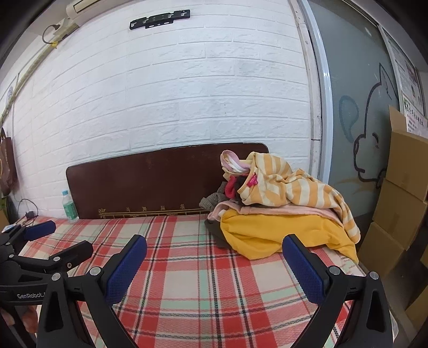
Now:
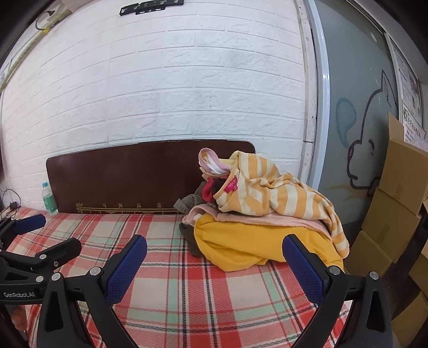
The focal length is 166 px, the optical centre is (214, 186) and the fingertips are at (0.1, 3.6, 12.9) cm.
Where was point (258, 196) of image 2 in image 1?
[275, 190]
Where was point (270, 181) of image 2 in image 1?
[284, 177]
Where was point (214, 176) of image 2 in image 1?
[236, 174]
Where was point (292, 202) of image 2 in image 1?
[305, 193]
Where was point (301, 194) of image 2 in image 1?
[313, 186]
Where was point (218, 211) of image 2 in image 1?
[242, 205]
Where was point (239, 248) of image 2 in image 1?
[262, 236]
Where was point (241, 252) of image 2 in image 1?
[265, 240]
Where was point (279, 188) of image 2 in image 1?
[293, 182]
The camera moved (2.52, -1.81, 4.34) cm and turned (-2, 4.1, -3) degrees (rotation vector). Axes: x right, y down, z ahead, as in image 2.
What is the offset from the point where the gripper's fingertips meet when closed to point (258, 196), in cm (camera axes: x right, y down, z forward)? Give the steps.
In image 1: (275, 190)
Lens distortion: small
Without the rotation = (275, 190) rotated by (2, -4.1, 3) degrees = (262, 187)
Shift in y = 187 - 196 = -9 px, too small to triangulate
Estimated depth ≈ 31.2 cm
Right of the camera = (x - centre x) * depth / focal length = (258 - 214) * 31.2 / 166 = 8.3 cm
Down from the camera = (y - centre y) * depth / focal length = (196 - 186) * 31.2 / 166 = 1.9 cm
From the fingertips = (right, down, depth) - fingertips = (8.3, 1.9, 31.2) - (0.1, 3.6, 12.9) = (8.2, -1.7, 18.3) cm
Between the fingers? no
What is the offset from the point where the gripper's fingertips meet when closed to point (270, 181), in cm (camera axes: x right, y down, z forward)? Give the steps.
In image 1: (284, 177)
Lens distortion: small
Without the rotation = (284, 177) rotated by (2, -4.1, 3) degrees = (271, 175)
Shift in y = 175 - 181 = -6 px, too small to triangulate
Estimated depth ≈ 34.2 cm
Right of the camera ≈ 11.8 cm
Down from the camera ≈ -1.1 cm
From the fingertips = (right, down, depth) - fingertips = (11.8, -1.1, 34.2) - (0.1, 3.6, 12.9) = (11.7, -4.7, 21.3) cm
Between the fingers? no
